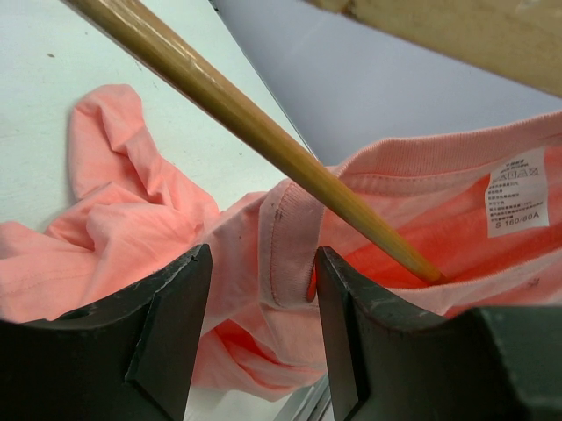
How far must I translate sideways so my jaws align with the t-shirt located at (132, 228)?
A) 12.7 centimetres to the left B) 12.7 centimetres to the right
A)
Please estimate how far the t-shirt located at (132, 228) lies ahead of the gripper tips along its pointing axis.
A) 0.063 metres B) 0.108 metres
B)
